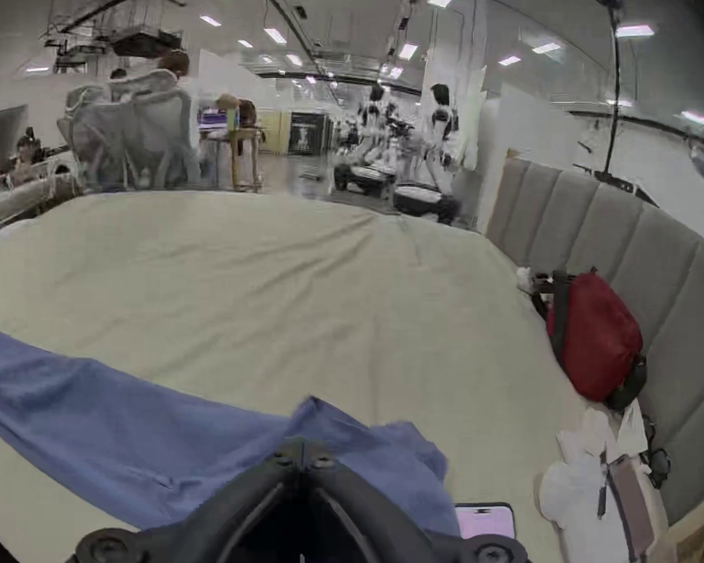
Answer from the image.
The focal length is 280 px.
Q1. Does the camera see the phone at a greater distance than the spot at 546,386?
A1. nope

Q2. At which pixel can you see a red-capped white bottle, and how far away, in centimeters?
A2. I can't see the red-capped white bottle here.

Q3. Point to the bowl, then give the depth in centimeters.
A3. I'd need a view that shows the bowl, and this one doesn't.

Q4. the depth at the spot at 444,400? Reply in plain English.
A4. That's 30.5 centimeters.

